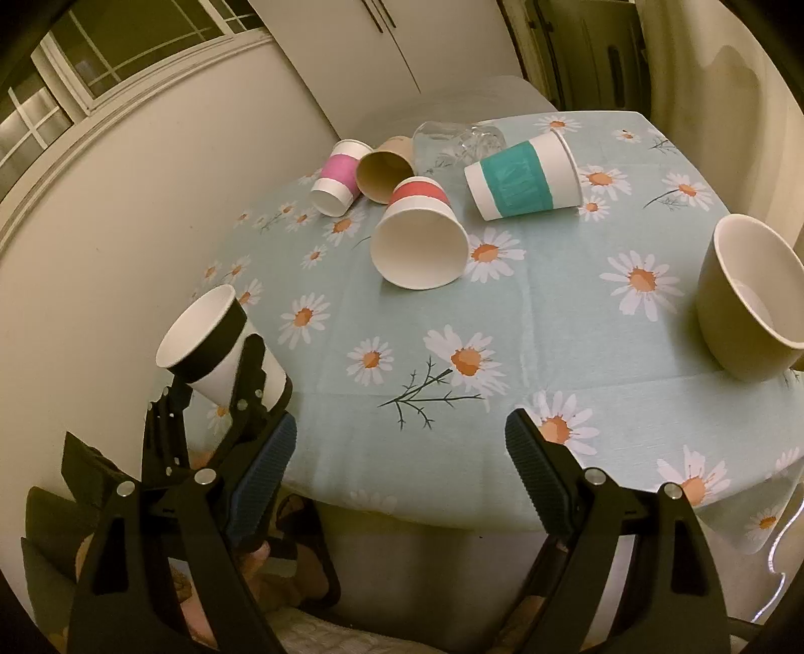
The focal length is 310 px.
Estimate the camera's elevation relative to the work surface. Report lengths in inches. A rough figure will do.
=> Roughly 7 inches.
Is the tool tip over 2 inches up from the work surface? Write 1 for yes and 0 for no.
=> 1.
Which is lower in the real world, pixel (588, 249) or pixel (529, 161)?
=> Pixel (588, 249).
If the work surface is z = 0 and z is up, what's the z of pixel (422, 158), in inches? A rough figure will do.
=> Roughly 2 inches.
